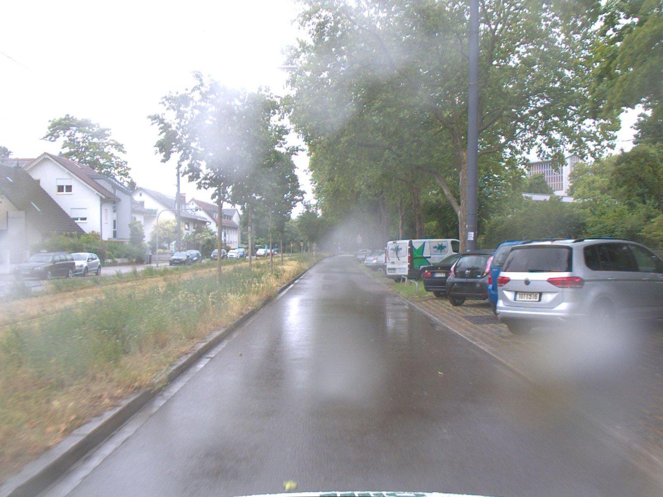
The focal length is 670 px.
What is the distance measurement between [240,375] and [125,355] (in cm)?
136

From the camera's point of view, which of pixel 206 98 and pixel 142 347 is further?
pixel 206 98

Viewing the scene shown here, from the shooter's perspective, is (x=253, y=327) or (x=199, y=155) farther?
(x=199, y=155)

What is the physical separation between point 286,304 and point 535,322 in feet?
29.7

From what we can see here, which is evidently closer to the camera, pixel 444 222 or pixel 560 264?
pixel 560 264

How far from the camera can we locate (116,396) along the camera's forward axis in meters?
6.39

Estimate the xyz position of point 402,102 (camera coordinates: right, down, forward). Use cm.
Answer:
(302, -587, 2809)

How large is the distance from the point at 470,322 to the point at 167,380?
8.47 m

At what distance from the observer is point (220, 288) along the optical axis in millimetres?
17027

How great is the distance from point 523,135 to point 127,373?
29140mm

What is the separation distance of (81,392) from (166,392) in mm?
969

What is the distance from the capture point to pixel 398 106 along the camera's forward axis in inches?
1122

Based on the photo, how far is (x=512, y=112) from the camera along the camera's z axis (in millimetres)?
32066

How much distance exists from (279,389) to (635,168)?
85.3 ft

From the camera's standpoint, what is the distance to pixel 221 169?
1681cm

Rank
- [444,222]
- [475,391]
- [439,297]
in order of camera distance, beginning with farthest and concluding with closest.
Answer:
[444,222] → [439,297] → [475,391]

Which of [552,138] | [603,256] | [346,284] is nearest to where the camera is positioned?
[603,256]

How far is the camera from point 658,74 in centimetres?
1318

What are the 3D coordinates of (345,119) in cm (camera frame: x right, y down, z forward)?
(64, -564, 3052)

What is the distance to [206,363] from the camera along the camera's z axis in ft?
29.6

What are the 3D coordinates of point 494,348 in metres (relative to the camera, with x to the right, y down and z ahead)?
(2.53, 1.48, 10.34)

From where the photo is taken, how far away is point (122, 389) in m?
6.57

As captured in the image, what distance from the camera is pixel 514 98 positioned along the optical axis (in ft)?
88.0
